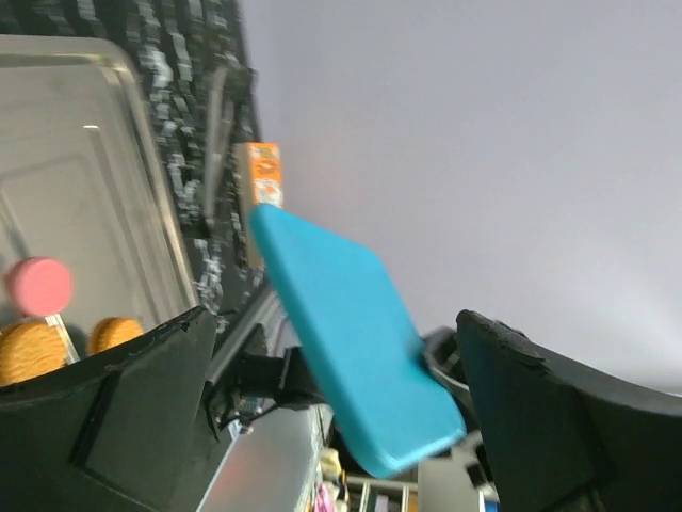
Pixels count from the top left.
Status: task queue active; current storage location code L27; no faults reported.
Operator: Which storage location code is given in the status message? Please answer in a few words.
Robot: L27
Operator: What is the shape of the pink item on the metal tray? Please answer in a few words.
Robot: A round disc
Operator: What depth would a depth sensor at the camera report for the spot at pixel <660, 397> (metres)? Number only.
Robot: 0.070
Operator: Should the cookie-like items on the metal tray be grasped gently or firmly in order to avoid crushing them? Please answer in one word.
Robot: Gently
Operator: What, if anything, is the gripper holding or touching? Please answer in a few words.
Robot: A teal rectangular block
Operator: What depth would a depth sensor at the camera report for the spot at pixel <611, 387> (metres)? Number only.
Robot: 0.077
